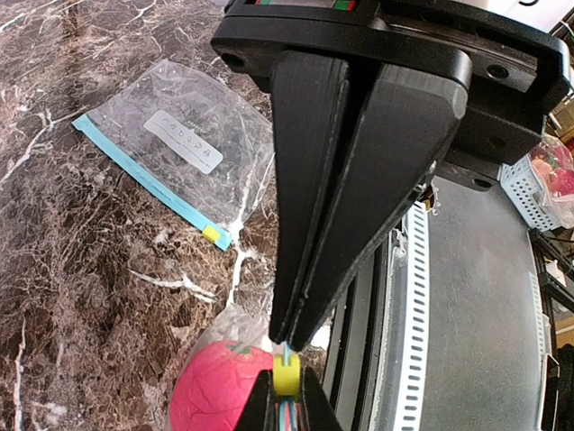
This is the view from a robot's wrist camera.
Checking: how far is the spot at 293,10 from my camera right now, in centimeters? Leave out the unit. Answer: 7
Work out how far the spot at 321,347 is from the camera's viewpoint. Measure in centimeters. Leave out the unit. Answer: 25
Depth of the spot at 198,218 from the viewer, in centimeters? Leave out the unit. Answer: 26
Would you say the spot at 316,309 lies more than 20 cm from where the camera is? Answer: No
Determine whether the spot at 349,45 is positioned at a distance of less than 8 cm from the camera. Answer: Yes
